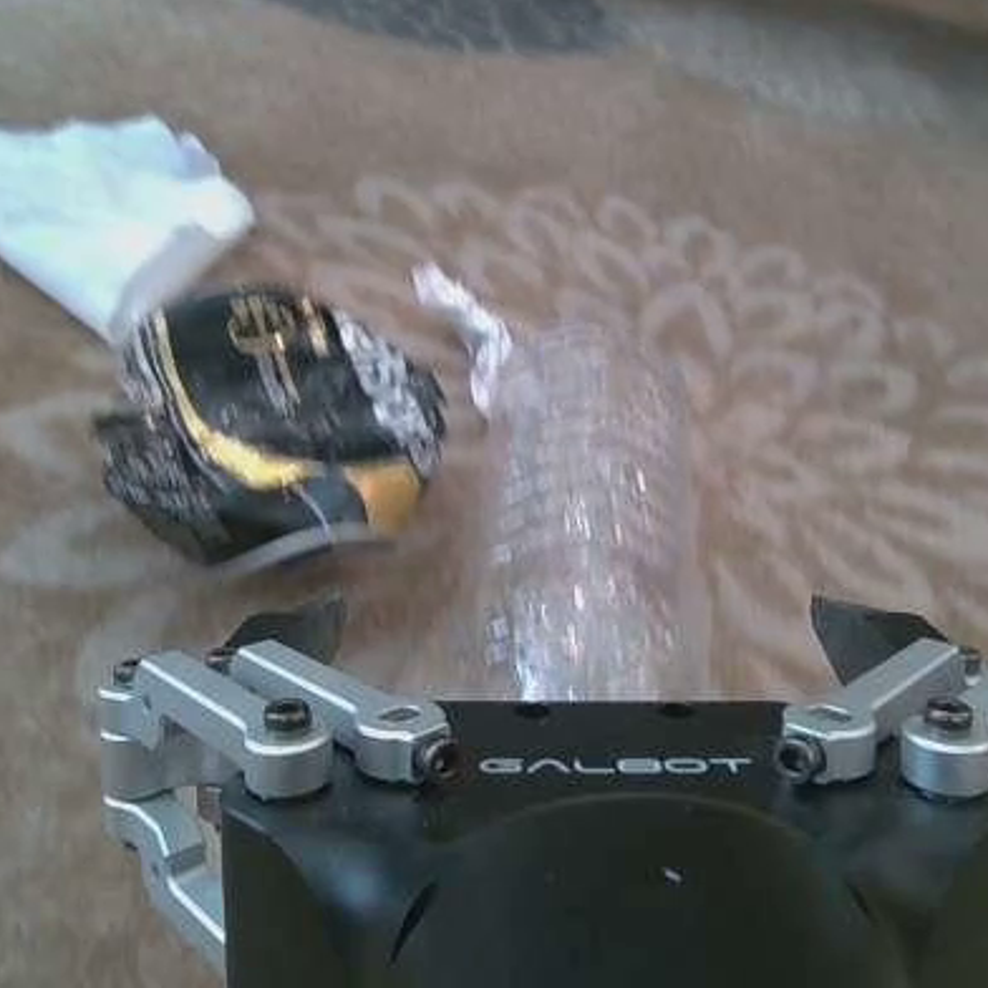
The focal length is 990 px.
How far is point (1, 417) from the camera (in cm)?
30.5
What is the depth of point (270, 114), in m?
0.545
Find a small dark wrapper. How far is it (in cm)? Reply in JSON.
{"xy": [278, 422], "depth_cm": 26.8}
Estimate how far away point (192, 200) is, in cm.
42.4
